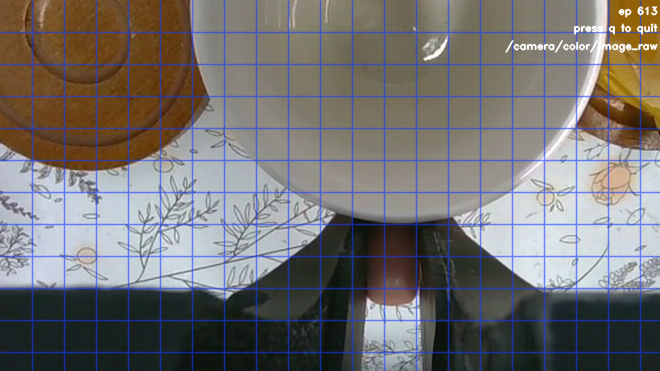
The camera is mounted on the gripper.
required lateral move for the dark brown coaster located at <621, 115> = Right.
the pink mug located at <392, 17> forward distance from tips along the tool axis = 4.1 centimetres.
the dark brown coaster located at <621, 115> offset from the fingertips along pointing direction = 6.2 centimetres.
